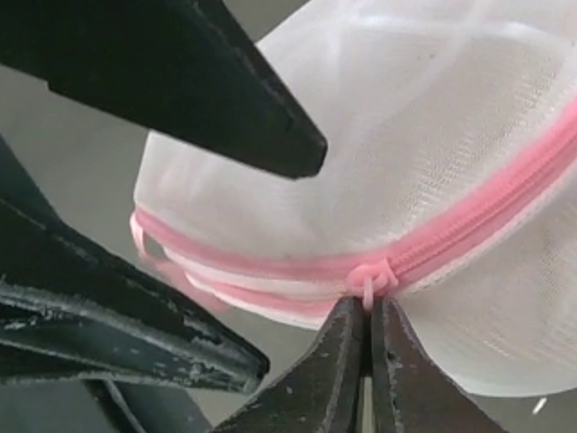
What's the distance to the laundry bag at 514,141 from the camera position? About 5.8 in.
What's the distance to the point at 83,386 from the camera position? About 14.7 in.
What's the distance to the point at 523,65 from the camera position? About 6.1 in.
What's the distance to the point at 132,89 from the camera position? About 5.9 in.
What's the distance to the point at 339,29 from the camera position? About 7.3 in.
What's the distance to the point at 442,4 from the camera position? About 6.9 in.
